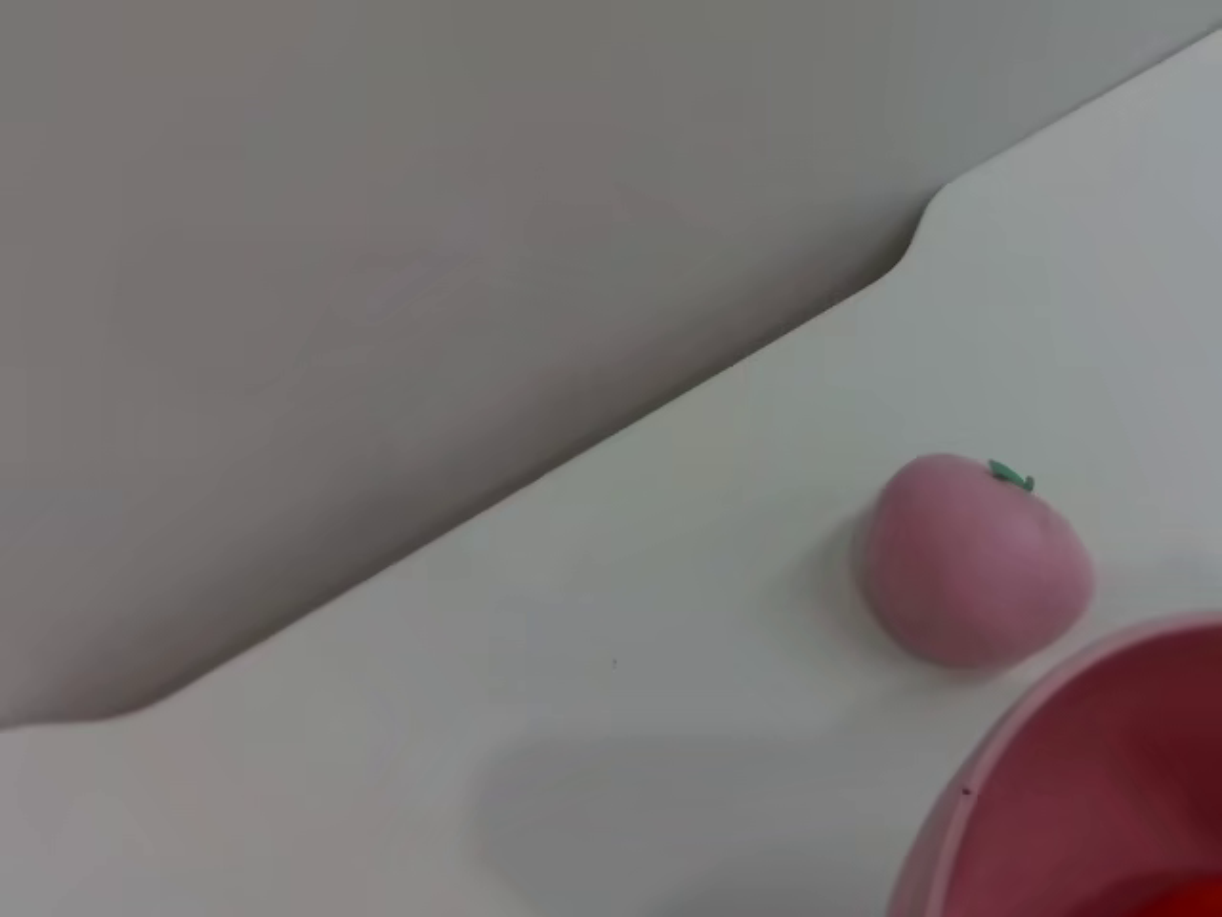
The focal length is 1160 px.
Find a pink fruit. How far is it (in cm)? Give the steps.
Location: (978, 574)
Opposite edges: (892, 479), (1039, 648)
Apparent span = √((1039 - 892)² + (648 - 479)²) = 224 px
Actual span ≈ 6.3 cm
Distance from the camera = focal length × actual span / apparent span = 1160 × 6.3 / 224 = 32.6 cm
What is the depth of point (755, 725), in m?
0.341
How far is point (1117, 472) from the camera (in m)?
0.381
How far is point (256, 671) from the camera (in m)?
0.374
